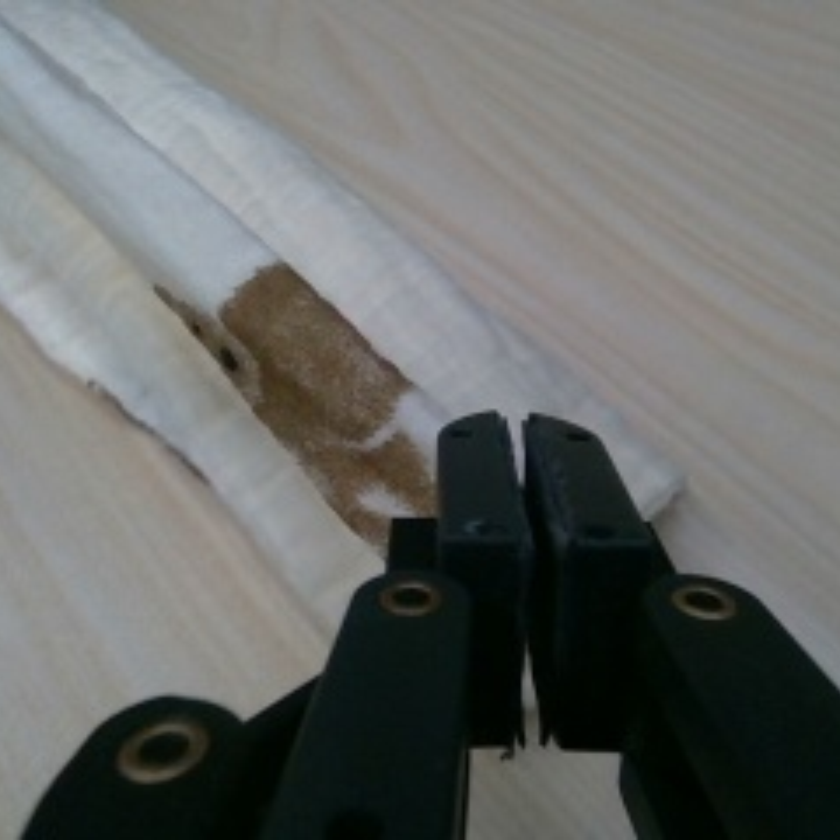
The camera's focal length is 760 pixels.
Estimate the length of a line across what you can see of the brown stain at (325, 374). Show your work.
True size ~ 2.7 cm
Endpoints: (267, 422), (365, 342)
Size in pixels = sqrt((365 - 267)**2 + (422 - 342)**2) = 127 px
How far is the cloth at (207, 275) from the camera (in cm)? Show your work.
True size ~ 7.2 cm
Endpoints: (101, 395), (311, 160)
Size in pixels = sqrt((311 - 101)**2 + (395 - 160)**2) = 315 px
Depth = focal length * true size / size in pixels = 760 * 7.2 / 315 = 17.4 cm
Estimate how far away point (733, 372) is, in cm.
17.2
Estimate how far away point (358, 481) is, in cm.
14.0
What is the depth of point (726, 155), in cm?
21.0
